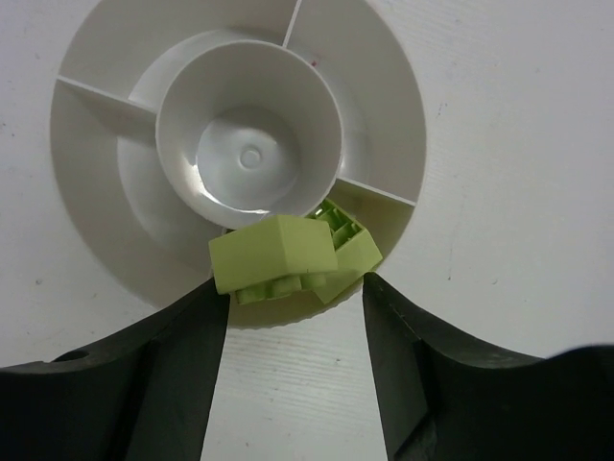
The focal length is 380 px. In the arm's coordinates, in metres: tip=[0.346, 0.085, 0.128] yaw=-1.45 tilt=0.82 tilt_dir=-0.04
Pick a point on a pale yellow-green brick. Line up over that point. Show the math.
Pale yellow-green brick: at (273, 252)
Where the gripper would land: (295, 282)
Error right in the image ≈ -0.010 m
Error up in the image ≈ 0.015 m
Image right, in the arm's axes = (cos(yaw), sin(yaw)) = (cos(-1.45), sin(-1.45)) = (0.121, -0.993)
Image up, in the arm's axes = (-sin(yaw), cos(yaw)) = (0.993, 0.121)
Move = error right × image right + error up × image up = -0.010 × (0.121, -0.993) + 0.015 × (0.993, 0.121) = (0.014, 0.012) m
New position = tip + move = (0.346, 0.085) + (0.014, 0.012) = (0.360, 0.097) m
Length of the move = √(0.014² + 0.012²) = 0.018 m
Already lined up (within 0.02 m)? 0.018 < 0.02, so yes
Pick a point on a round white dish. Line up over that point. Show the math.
Round white dish: at (384, 115)
Where the gripper would land: (295, 282)
Error right in the image ≈ 0.047 m
Error up in the image ≈ 0.073 m
Image right, in the arm's axes = (cos(yaw), sin(yaw)) = (cos(-1.45), sin(-1.45)) = (0.121, -0.993)
Image up, in the arm's axes = (-sin(yaw), cos(yaw)) = (0.993, 0.121)
Move = error right × image right + error up × image up = 0.047 × (0.121, -0.993) + 0.073 × (0.993, 0.121) = (0.078, -0.038) m
New position = tip + move = (0.346, 0.085) + (0.078, -0.038) = (0.424, 0.047) m
Length of the move = √(0.078² + (-0.038)²) = 0.087 m
Already lined up (within 0.02 m)? 0.087 ≥ 0.02, so no
